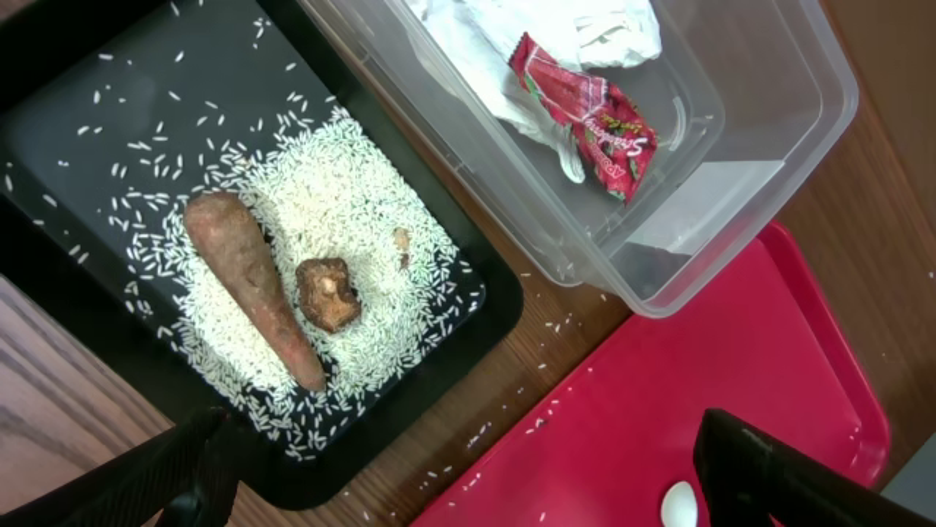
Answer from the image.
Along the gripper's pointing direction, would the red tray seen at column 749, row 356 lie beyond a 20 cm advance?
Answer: yes
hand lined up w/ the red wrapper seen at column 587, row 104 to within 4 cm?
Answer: no
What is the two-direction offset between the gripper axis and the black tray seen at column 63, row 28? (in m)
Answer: 0.190 m to the left; 0.075 m up
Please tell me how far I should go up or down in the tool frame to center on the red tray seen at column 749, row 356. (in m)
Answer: 0.169 m down
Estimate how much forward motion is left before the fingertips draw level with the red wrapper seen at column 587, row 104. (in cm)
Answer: 24.1 cm
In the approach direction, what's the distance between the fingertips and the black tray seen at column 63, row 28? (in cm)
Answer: 17.6 cm
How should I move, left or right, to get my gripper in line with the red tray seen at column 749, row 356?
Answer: right
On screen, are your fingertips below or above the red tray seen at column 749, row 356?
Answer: below
